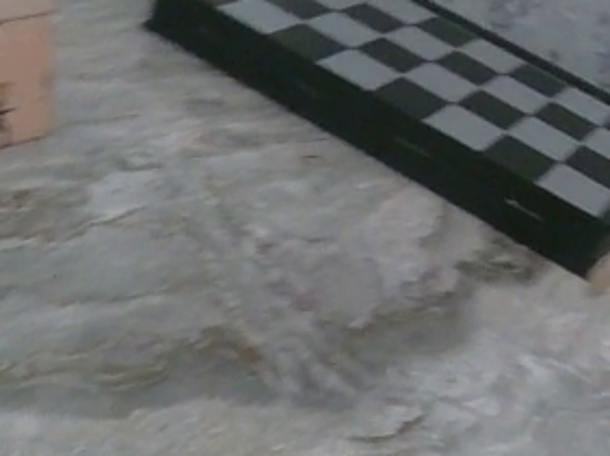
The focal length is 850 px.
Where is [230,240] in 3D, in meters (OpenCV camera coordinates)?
(-0.037, 0.008, 0.457)

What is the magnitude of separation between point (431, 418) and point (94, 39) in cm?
35.6

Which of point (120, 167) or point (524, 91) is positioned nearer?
point (120, 167)

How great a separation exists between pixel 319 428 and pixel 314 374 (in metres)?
0.033

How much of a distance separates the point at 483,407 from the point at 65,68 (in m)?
0.335

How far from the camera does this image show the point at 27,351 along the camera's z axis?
36.8cm

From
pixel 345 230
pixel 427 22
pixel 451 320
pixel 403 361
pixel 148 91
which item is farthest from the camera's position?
pixel 427 22

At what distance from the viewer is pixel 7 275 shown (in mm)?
403

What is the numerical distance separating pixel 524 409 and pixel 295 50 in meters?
0.280

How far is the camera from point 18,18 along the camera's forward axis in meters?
0.444

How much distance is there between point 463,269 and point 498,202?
57mm

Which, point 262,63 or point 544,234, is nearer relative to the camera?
point 544,234

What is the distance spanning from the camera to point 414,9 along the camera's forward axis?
26.22 inches

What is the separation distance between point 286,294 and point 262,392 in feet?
0.226

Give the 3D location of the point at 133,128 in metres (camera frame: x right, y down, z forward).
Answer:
(-0.096, -0.055, 0.523)

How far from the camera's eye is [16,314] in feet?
1.261

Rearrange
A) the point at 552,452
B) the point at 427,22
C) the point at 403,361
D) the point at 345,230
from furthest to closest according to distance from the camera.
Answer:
1. the point at 427,22
2. the point at 345,230
3. the point at 403,361
4. the point at 552,452

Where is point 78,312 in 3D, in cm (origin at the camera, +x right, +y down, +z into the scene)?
(-9.7, 3.8, 39.2)

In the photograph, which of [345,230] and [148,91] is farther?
[148,91]

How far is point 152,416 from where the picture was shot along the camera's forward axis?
0.351m

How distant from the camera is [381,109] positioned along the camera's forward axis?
1.758 feet

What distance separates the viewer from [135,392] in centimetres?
36.1

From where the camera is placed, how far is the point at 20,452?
1.072 feet
